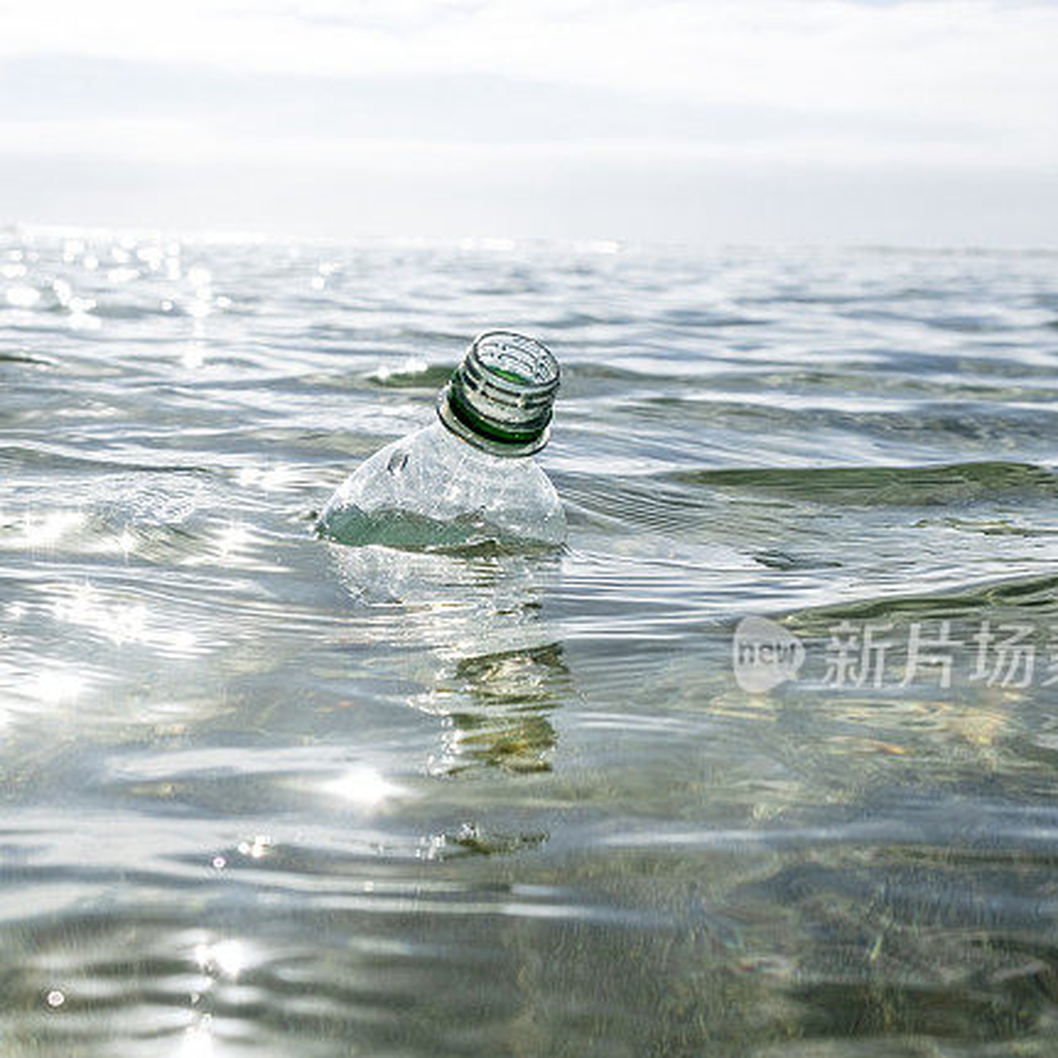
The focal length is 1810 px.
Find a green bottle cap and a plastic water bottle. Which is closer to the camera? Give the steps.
Green bottle cap: pixel (501, 393), depth ≈ 46.1 cm
Plastic water bottle: pixel (465, 462), depth ≈ 54.0 cm
Compare the depths: 46.1 < 54.0
Closer to the camera: green bottle cap
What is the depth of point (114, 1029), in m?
0.276
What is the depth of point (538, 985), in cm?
28.7
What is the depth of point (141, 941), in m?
0.294
